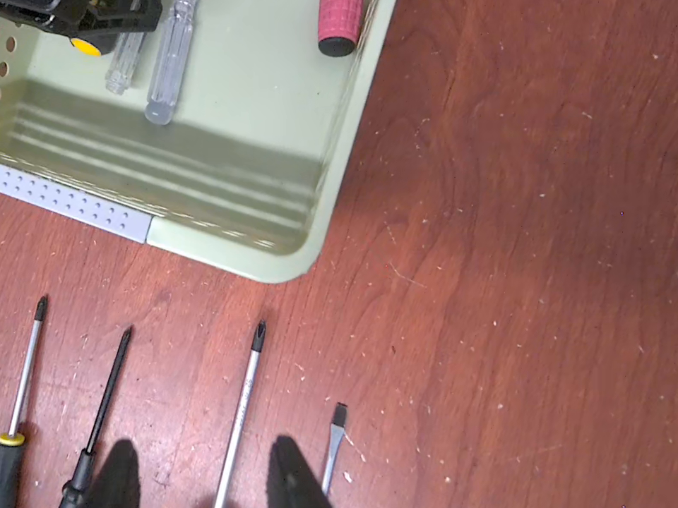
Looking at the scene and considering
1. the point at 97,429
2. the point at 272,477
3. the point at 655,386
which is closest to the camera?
the point at 272,477

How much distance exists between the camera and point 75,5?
0.150 m

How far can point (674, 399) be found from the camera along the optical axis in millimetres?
269

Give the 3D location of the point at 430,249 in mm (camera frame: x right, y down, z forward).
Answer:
(42, -4, 264)

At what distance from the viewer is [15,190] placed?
0.562 feet

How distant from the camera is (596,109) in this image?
0.269 metres

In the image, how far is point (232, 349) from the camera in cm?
25.8

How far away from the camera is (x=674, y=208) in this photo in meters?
0.271

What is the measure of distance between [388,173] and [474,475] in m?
0.142

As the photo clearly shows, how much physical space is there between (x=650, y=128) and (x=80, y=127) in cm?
29.8

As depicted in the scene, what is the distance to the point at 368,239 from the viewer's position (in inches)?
10.31

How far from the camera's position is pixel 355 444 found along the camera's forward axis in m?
0.261

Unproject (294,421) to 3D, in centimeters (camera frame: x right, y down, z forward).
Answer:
(-2.6, 8.0, 25.9)

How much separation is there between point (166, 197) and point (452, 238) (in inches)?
6.02

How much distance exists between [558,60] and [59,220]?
283 millimetres

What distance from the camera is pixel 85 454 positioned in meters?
0.247

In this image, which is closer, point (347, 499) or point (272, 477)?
point (272, 477)

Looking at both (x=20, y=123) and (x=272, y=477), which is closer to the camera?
(x=272, y=477)

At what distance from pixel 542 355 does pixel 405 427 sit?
7.3 centimetres

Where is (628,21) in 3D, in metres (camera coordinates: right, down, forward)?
(0.137, -0.110, 0.271)

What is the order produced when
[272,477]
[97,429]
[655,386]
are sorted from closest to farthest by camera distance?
[272,477], [97,429], [655,386]

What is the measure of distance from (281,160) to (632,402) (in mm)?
194

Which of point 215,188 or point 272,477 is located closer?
point 272,477
